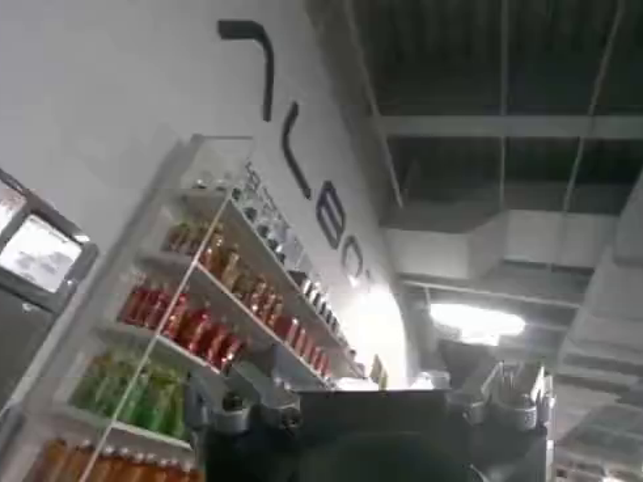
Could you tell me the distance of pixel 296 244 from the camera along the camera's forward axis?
355.1 centimetres

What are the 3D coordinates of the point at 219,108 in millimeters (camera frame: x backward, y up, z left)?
(-2472, 743, 570)

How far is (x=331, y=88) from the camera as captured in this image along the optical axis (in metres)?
3.947

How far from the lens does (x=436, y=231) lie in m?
5.115

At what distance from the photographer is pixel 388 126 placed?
444.2 centimetres

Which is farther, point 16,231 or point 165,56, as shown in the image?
point 165,56

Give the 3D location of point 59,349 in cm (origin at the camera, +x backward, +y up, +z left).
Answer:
(-168.7, -41.4, 100.1)

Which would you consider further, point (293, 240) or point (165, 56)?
point (293, 240)

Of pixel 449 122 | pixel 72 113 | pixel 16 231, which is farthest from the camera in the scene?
pixel 449 122

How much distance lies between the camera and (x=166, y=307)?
5.884ft

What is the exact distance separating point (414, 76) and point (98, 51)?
132.80 inches

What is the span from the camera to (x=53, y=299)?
705 mm

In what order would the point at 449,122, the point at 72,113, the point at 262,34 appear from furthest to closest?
the point at 449,122, the point at 262,34, the point at 72,113

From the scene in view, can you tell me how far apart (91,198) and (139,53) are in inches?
26.93

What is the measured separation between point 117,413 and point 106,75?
1298 millimetres

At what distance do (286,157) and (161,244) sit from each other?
148.9 centimetres

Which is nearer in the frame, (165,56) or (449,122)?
(165,56)

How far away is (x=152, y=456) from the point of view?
1.890m

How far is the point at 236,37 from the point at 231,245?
49.99 inches

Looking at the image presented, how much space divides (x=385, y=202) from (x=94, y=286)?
169.01 inches

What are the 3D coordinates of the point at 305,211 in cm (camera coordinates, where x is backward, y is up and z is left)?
(-365.8, 24.4, 12.7)

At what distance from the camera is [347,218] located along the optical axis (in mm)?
4590

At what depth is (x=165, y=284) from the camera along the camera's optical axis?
1886mm
